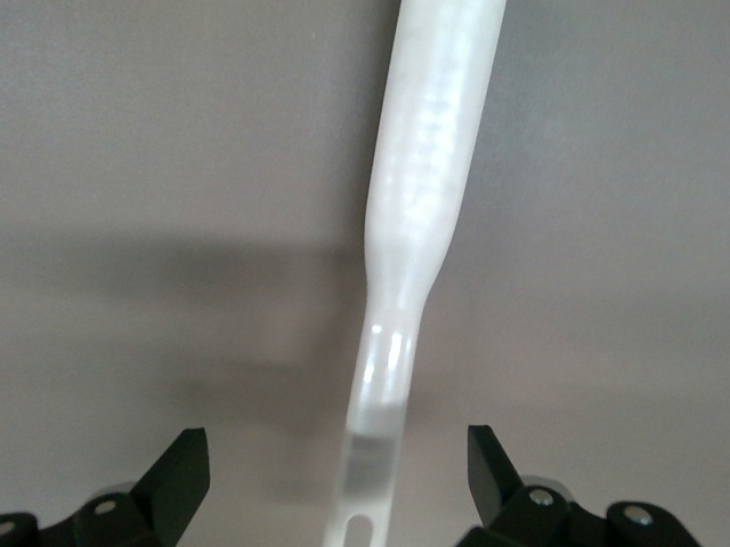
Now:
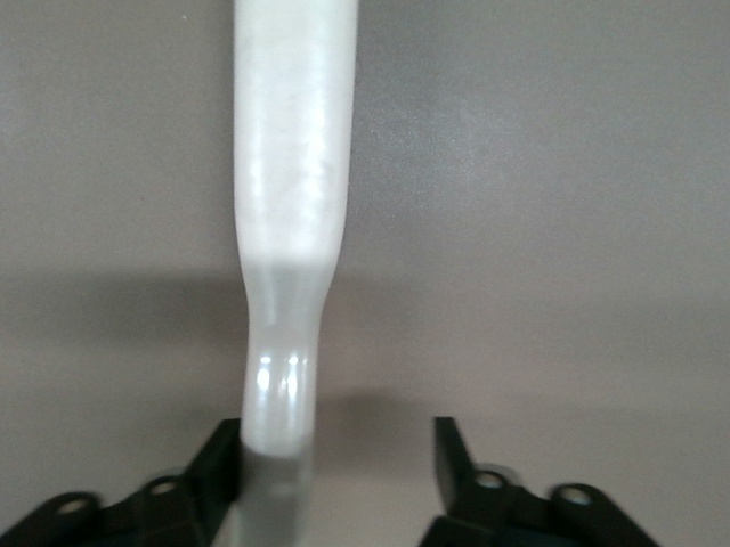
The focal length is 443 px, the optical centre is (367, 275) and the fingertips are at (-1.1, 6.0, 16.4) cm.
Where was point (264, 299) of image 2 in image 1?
[382, 283]
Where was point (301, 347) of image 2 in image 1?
[409, 328]
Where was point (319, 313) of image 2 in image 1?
[425, 299]
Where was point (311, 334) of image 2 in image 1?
[417, 317]
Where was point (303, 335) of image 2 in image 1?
[412, 318]
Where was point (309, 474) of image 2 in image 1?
[400, 438]
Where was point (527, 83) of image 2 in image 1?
[604, 108]
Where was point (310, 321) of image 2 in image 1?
[418, 306]
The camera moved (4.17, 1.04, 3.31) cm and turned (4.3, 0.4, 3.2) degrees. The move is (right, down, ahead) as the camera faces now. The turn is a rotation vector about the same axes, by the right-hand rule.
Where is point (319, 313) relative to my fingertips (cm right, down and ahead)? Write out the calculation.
Match in image 1: (425, 299)
Lens distortion: small
With the camera's turn undone = (425, 299) rotated by (-4.3, -0.4, -3.2) degrees = (424, 329)
Shift in x = 424 - 319 = 105 px
Pixels from centre = 424 - 367 = 57 px
Depth = (focal length * move right - pixels from centre * move ahead) / shift = (443 * 4.17 - 57 * 3.31) / 105 = (1847.31 - 188.67) / 105 = 1658.64 / 105 = 15.8 cm
Right of the camera = (x - centre x) * depth / focal length = (319 - 367) * 15.8 / 443 = -1.7 cm
Down from the camera = (y - centre y) * depth / focal length = (313 - 275) * 15.8 / 443 = 1.4 cm
From the fingertips = (right, down, depth) - fingertips = (-1.7, 1.4, 15.8) - (-1.1, 6.0, 16.4) = (-0.6, -4.6, -0.6) cm
Is that point where the fingertips would close? no
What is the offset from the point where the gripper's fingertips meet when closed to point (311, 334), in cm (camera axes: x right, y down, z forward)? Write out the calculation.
Match in image 1: (417, 317)
Lens distortion: small
With the camera's turn undone = (417, 317) rotated by (-4.3, -0.4, -3.2) degrees = (418, 348)
Shift in x = 418 - 311 = 107 px
Pixels from centre = 418 - 367 = 51 px
Depth = (focal length * move right - pixels from centre * move ahead) / shift = (443 * 4.17 - 51 * 3.31) / 107 = (1847.31 - 168.81) / 107 = 1678.5 / 107 = 15.7 cm
Right of the camera = (x - centre x) * depth / focal length = (311 - 367) * 15.7 / 443 = -2.0 cm
Down from the camera = (y - centre y) * depth / focal length = (334 - 275) * 15.7 / 443 = 2.1 cm
From the fingertips = (right, down, depth) - fingertips = (-2.0, 2.1, 15.7) - (-1.1, 6.0, 16.4) = (-0.9, -3.9, -0.7) cm
Is that point where the fingertips would close? no
